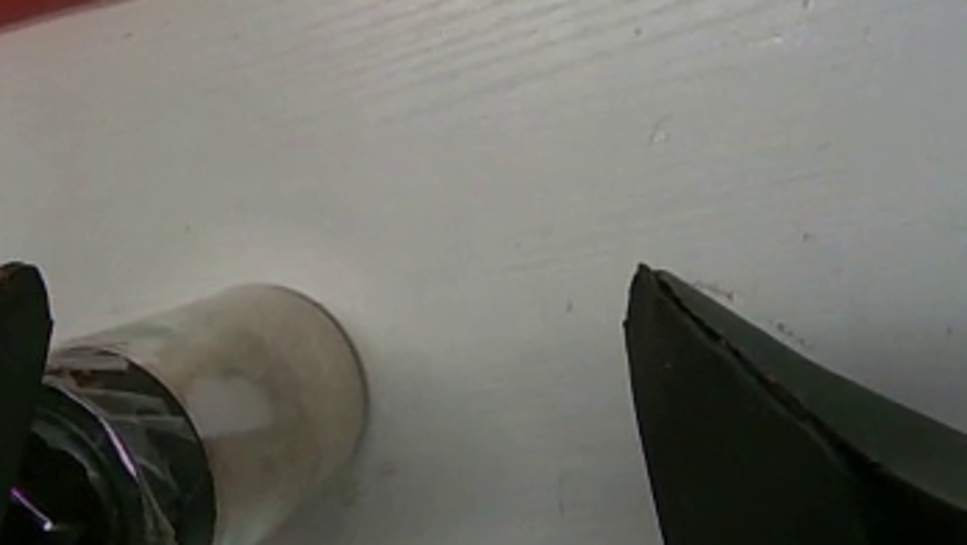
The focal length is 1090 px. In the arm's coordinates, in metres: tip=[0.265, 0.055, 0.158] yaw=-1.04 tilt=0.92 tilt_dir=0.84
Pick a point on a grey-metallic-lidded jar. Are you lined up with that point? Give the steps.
Grey-metallic-lidded jar: pixel (193, 424)
Going straight down, the gripper lands at: (568, 220)
Gap right in the picture ≈ -0.061 m
Gap up in the picture ≈ -0.040 m
Picture right, in the arm's axes = (cos(yaw), sin(yaw)) = (cos(-1.04), sin(-1.04)) = (0.506, -0.862)
Picture up, in the arm's axes = (-sin(yaw), cos(yaw)) = (0.862, 0.506)
Move = gap right · picture right + gap up · picture up = -0.061 · (0.506, -0.862) + (-0.040) · (0.862, 0.506) = (-0.065, 0.032) m
Target = tip + move = (0.265, 0.055) + (-0.065, 0.032) = (0.200, 0.087) m
Distance to move = √((-0.065)² + 0.032²) = 0.072 m
Lined up (within 0.02 m)? 0.072 ≥ 0.02, so no
